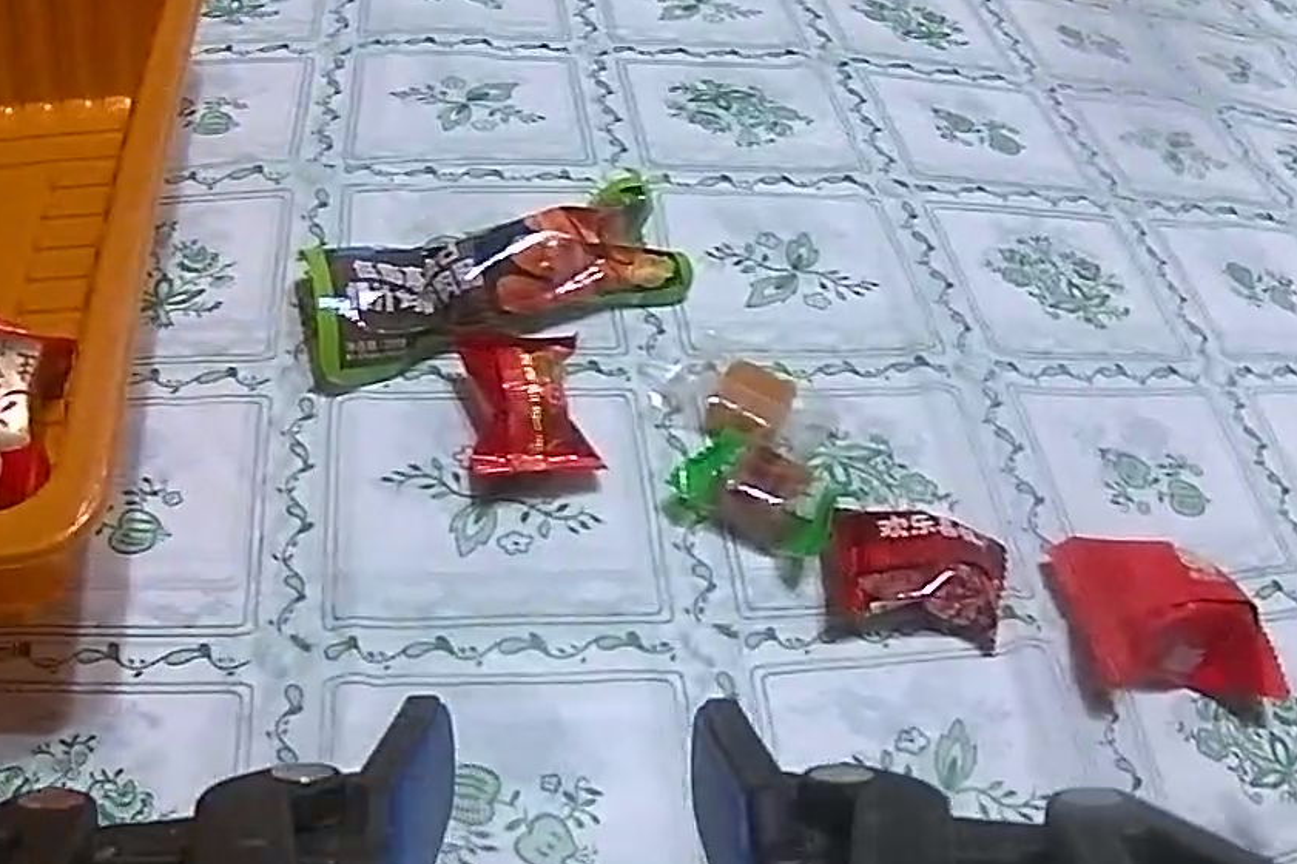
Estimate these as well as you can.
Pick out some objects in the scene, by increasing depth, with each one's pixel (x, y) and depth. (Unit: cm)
- red candy packet: [1142, 614]; 26.2 cm
- red candy packet: [881, 567]; 27.8 cm
- green snack packet: [782, 506]; 28.6 cm
- red candy packet: [525, 426]; 29.5 cm
- green snack packet: [370, 313]; 30.8 cm

